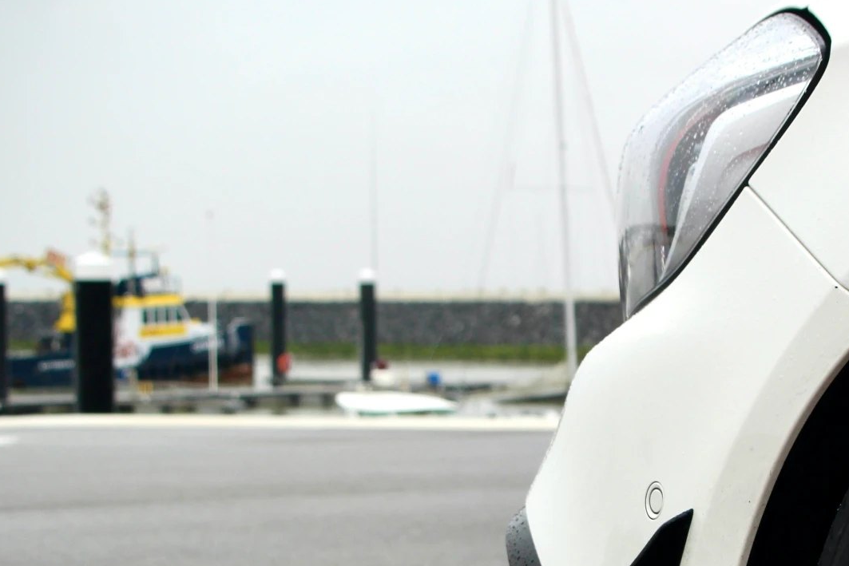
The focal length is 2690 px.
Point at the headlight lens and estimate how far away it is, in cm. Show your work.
Pixel: (705, 148)
Endpoints: (619, 290), (799, 17)
Size in pixels = sqrt((799 - 619)^2 + (290 - 17)^2) = 327 px
Actual size ≈ 20.6 cm
Distance from the camera = focal length * actual size / size in pixels = 2690 * 20.6 / 327 = 169.5 cm
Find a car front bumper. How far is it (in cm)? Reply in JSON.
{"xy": [601, 517], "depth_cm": 169.2}
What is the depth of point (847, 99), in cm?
157.9
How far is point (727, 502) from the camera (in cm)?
161.0
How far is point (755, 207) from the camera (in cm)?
161.3
